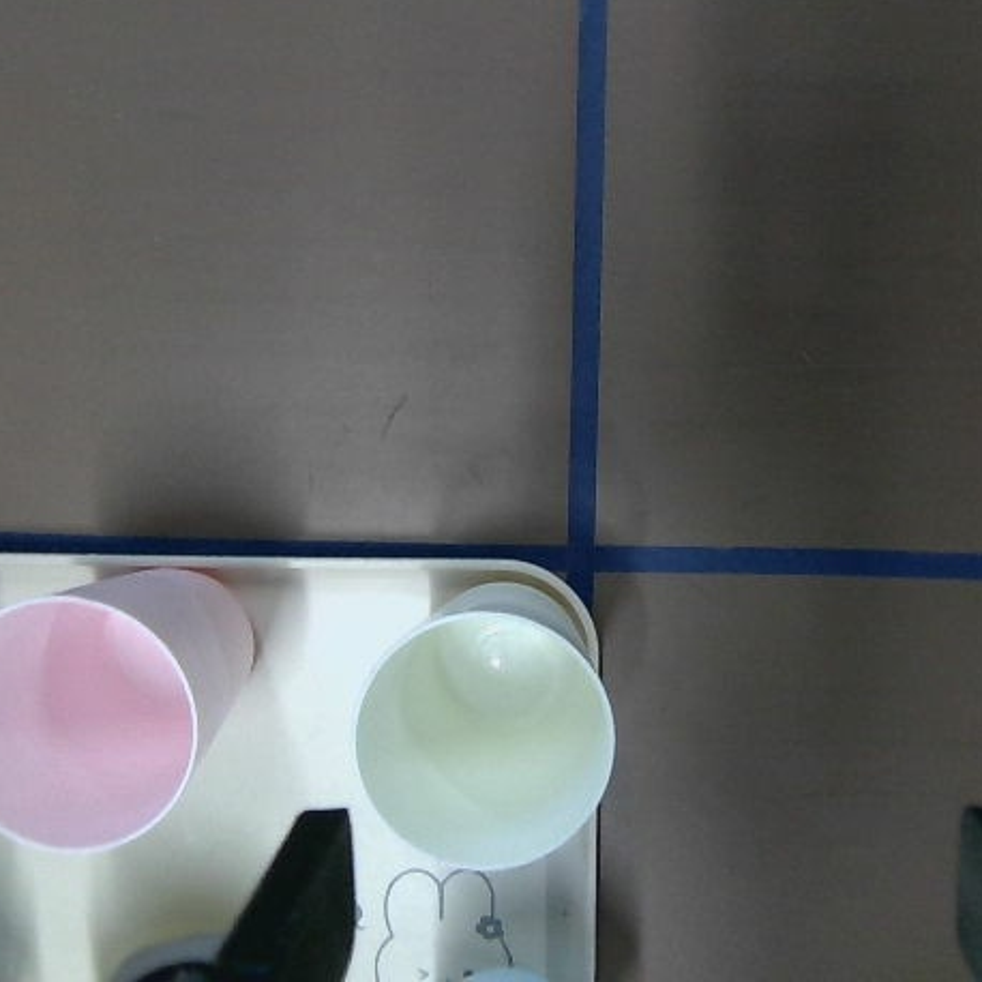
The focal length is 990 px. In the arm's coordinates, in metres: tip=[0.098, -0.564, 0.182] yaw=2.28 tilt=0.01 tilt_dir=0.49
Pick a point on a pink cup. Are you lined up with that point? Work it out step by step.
Pink cup: at (84, 697)
Spot straight below the gripper: (625, 574)
Offset right in the picture ~ -0.174 m
Offset up in the picture ~ -0.030 m
Picture right, in the arm's axes = (cos(yaw), sin(yaw)) = (cos(2.28), sin(2.28)) = (-0.651, 0.759)
Picture up, in the arm's axes = (-sin(yaw), cos(yaw)) = (-0.759, -0.651)
Move = offset right * picture right + offset up * picture up = -0.174 * (-0.651, 0.759) + (-0.030) * (-0.759, -0.651) = (0.136, -0.113) m
New position = tip + move = (0.098, -0.564) + (0.136, -0.113) = (0.234, -0.677) m
Distance to move = sqrt(0.136**2 + (-0.113)**2) = 0.177 m
Lined up (within 0.02 m)? 0.177 >= 0.02, so no
